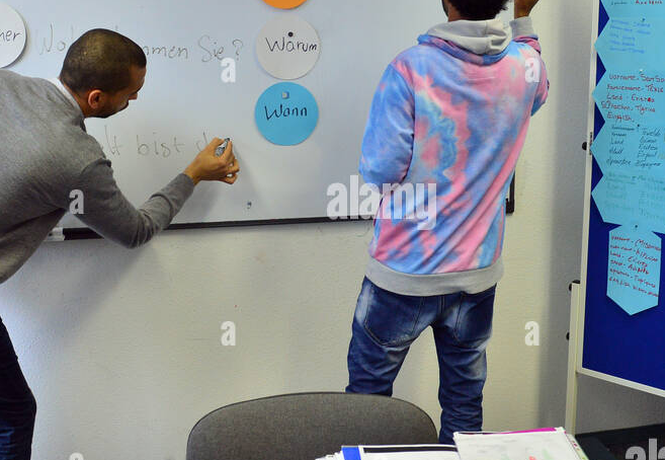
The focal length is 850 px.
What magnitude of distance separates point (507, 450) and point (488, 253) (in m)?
0.72

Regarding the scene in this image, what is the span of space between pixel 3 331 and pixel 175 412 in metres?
0.72

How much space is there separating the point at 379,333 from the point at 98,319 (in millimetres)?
998

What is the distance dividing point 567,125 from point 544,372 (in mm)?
891

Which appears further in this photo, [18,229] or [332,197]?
[332,197]

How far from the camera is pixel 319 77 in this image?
105 inches

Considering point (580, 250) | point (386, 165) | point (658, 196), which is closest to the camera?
point (386, 165)

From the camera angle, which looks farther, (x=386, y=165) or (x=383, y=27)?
(x=383, y=27)

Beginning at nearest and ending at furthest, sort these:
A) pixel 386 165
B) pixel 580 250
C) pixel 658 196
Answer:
pixel 386 165, pixel 658 196, pixel 580 250

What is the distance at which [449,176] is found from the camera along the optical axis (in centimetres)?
201

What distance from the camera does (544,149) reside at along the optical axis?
292 cm

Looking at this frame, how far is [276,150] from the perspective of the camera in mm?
2685

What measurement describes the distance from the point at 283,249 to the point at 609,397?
137 cm

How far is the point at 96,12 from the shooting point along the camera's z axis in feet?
8.22

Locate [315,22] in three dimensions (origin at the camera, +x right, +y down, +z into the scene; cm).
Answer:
(-5, -63, 264)

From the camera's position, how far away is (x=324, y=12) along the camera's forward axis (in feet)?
8.67

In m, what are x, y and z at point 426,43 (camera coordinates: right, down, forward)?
(0.22, -0.43, 1.96)

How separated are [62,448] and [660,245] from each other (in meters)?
1.96

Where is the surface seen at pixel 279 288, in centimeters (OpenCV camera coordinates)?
(-17, 19, 279)

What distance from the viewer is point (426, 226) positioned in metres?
2.03

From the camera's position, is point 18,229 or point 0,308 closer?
point 18,229

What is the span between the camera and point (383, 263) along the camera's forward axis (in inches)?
82.9

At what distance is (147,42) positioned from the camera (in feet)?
8.35
